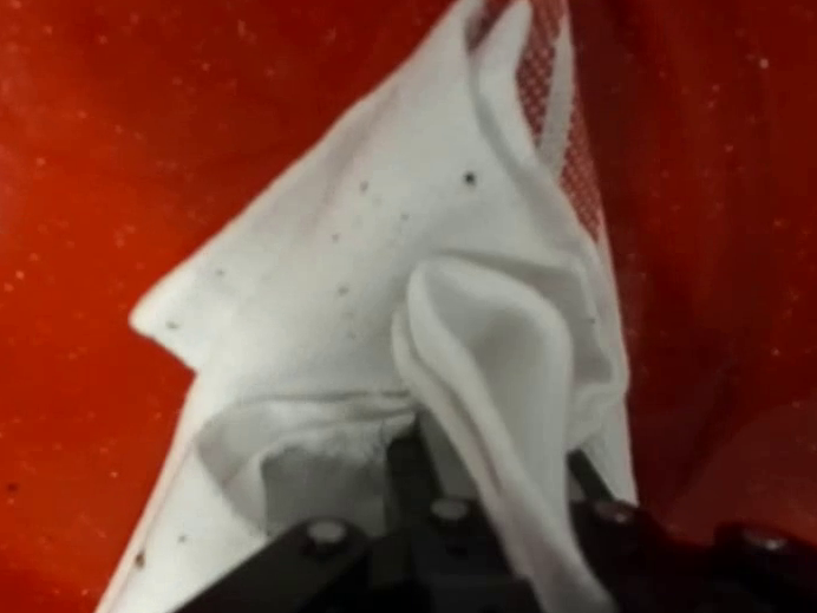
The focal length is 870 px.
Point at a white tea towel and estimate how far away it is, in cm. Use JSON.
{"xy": [397, 294], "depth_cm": 15.2}
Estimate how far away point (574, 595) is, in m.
0.115
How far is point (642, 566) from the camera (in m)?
0.117
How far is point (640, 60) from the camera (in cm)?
16.1
